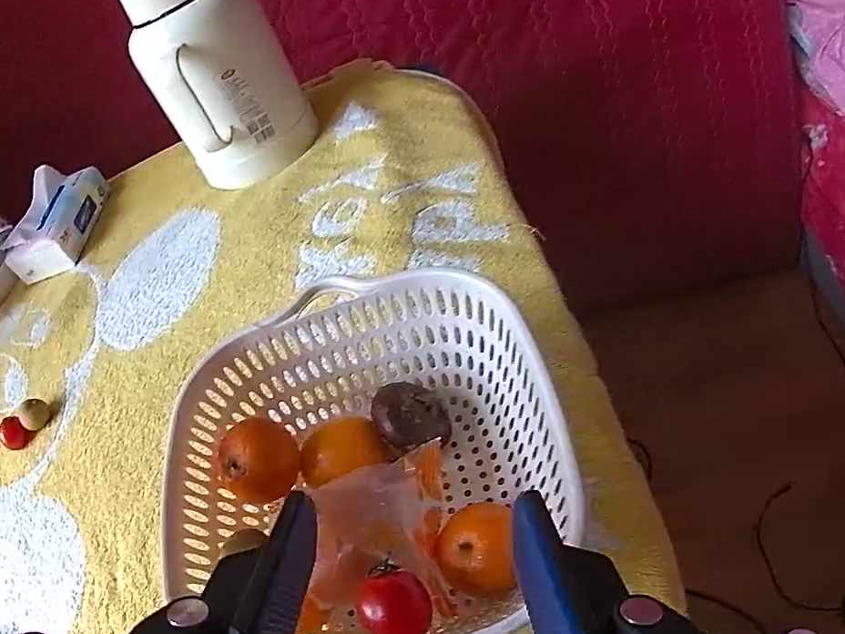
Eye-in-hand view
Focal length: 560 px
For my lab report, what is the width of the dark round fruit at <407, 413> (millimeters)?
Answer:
35
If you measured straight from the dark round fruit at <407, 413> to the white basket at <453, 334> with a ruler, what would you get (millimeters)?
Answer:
44
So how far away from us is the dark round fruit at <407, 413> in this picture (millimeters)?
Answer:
255
